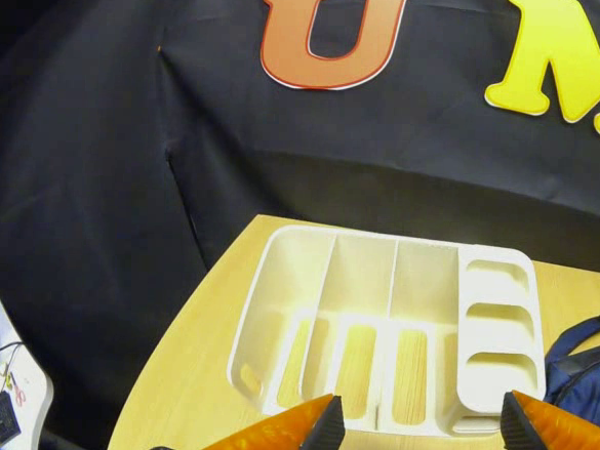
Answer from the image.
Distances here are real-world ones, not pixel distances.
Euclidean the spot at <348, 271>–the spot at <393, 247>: 7.7 cm.
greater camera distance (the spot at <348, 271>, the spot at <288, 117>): The spot at <288, 117>.
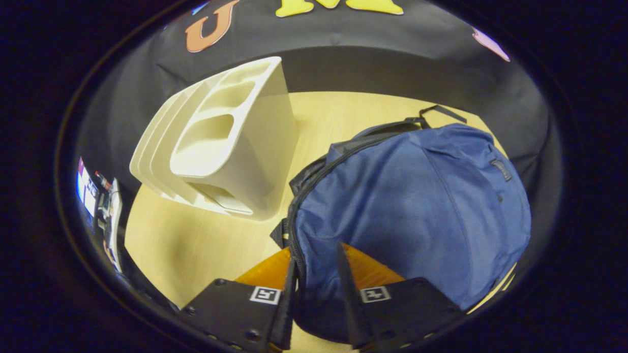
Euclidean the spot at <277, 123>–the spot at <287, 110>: 6.2 cm.
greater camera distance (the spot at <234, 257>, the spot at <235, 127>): The spot at <234, 257>.
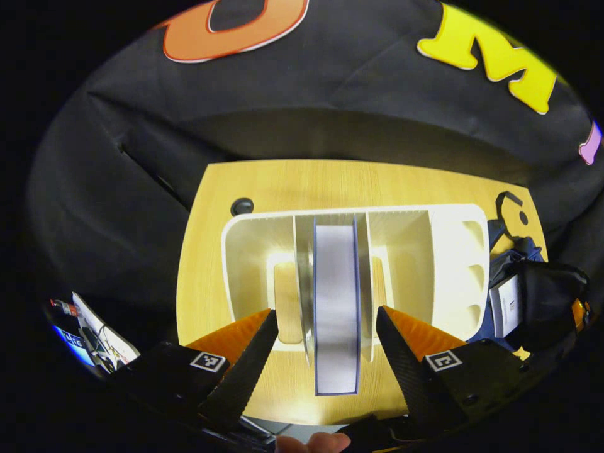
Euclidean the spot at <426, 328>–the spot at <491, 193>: 56.9 cm.
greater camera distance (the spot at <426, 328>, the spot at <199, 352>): The spot at <426, 328>.
